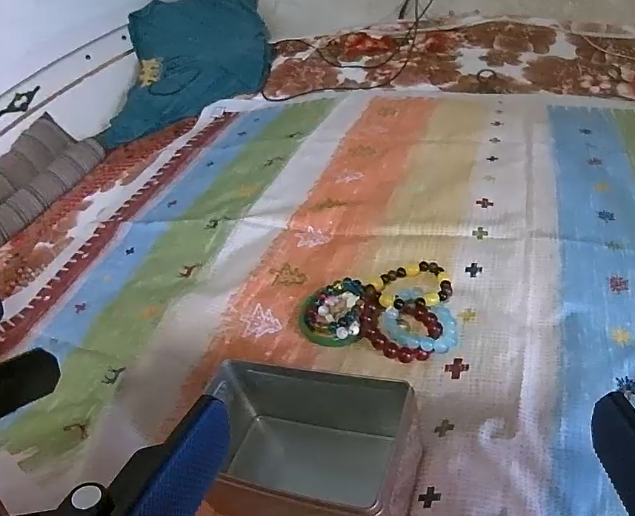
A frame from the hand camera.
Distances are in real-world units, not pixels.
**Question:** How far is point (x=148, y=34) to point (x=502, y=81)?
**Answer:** ~99.6 cm

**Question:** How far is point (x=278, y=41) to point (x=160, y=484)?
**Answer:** ~129.9 cm

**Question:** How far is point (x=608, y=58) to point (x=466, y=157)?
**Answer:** ~49.5 cm

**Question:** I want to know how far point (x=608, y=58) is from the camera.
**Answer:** ~73.5 cm

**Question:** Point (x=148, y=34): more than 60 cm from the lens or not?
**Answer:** yes

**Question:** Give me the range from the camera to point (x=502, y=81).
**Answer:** ~78.3 cm

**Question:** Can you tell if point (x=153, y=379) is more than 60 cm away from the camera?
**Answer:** no

